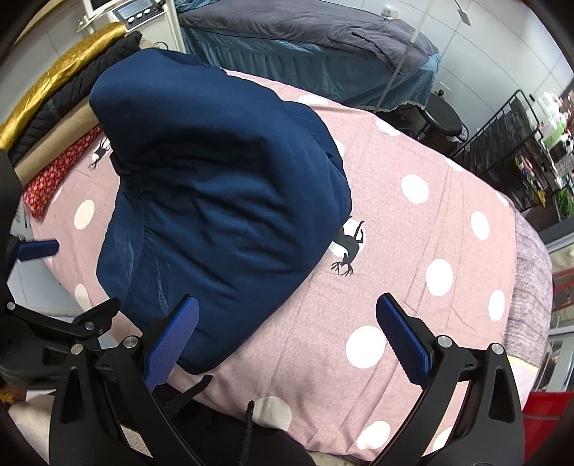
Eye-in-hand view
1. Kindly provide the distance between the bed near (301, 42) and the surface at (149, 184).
977 millimetres
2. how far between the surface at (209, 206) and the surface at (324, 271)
215 millimetres
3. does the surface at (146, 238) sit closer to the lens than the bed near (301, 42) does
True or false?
true
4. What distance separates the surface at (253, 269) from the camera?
214 millimetres
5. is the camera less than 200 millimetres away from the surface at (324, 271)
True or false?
false
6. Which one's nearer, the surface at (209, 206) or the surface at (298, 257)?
the surface at (209, 206)
